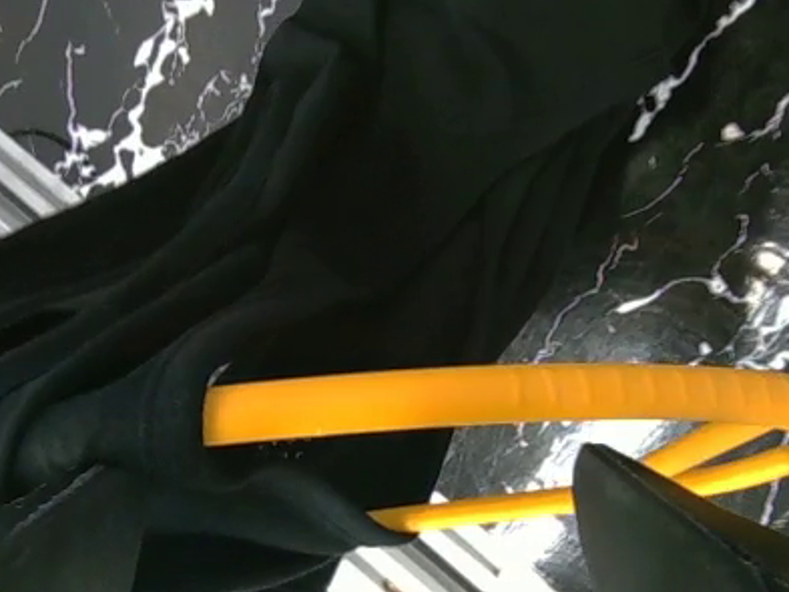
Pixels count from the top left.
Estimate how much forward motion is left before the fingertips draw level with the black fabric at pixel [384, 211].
0.151 m
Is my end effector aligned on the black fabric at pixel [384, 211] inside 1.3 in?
no
